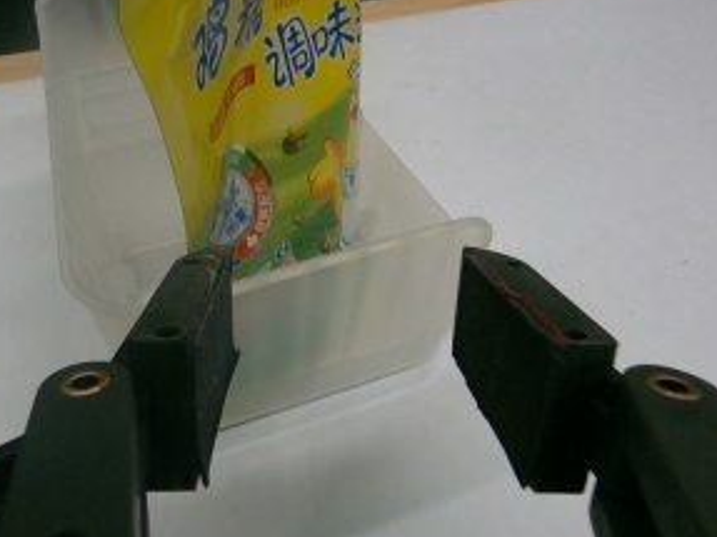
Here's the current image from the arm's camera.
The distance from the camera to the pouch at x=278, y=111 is 17.8cm.
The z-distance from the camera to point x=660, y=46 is 49.0cm.
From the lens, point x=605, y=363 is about 7.7cm away.
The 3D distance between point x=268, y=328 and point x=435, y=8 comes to 49.2cm.
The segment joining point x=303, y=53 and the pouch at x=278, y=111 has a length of 2.1cm.
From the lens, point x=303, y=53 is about 17.8cm away.
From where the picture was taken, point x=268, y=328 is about 16.1cm away.
